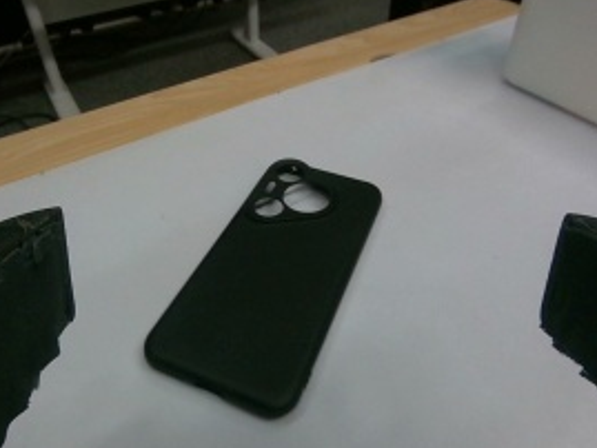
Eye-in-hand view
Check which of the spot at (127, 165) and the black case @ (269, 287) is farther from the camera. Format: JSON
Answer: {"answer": "spot at (127, 165)"}
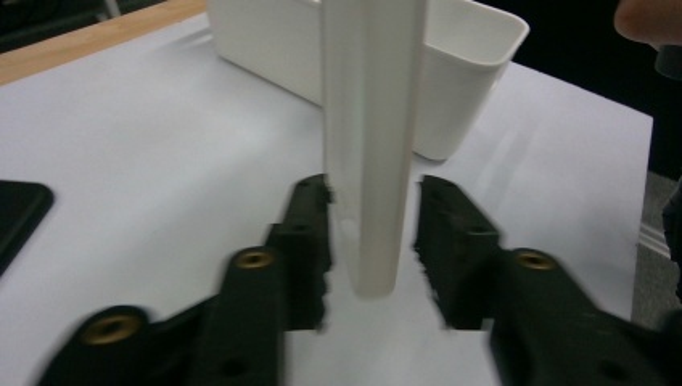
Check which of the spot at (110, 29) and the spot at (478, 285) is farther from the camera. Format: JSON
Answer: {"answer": "spot at (110, 29)"}
